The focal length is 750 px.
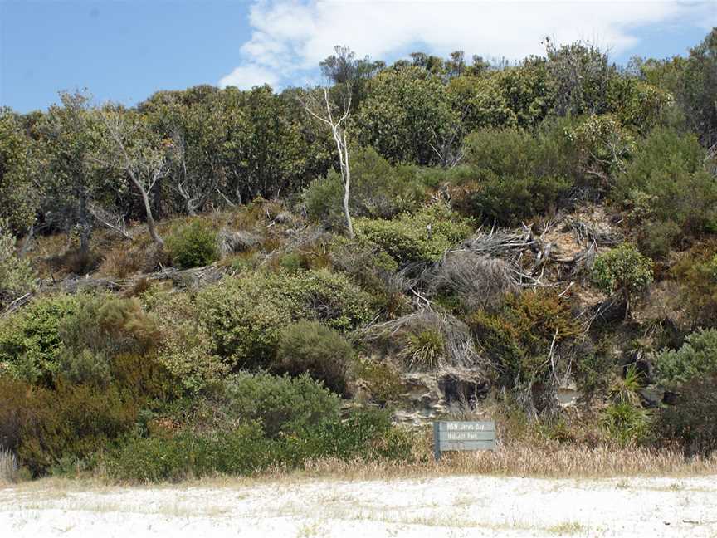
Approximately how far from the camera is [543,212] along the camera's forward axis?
65.5 ft

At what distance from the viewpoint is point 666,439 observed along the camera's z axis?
43.8 ft

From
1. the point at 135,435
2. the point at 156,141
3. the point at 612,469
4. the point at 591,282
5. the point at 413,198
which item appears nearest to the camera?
the point at 612,469

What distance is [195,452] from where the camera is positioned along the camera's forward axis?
13.0 metres

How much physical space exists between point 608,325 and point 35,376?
497 inches

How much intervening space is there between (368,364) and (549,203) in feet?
23.6

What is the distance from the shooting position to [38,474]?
1440 cm

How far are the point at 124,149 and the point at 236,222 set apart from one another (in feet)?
14.0

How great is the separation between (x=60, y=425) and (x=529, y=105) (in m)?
18.5

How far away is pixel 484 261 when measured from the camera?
17.5 meters

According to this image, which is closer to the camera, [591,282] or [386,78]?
[591,282]

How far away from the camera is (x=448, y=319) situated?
1659cm

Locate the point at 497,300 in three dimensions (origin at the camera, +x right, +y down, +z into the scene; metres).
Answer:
(3.12, 0.72, 16.81)

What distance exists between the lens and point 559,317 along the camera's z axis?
53.0ft

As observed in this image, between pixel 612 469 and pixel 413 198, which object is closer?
pixel 612 469

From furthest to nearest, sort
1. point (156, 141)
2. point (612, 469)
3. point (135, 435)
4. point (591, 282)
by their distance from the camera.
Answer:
point (156, 141) → point (591, 282) → point (135, 435) → point (612, 469)

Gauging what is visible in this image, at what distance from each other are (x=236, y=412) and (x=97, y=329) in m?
4.10

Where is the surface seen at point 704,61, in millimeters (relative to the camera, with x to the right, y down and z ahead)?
(10264, -6173, 22234)

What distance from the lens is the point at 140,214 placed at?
29.6 metres

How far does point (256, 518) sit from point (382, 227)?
1030cm

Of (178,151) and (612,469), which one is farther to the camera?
(178,151)

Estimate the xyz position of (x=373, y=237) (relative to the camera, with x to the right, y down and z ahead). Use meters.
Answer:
(0.38, -0.77, 18.48)

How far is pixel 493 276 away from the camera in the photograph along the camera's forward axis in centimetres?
1717
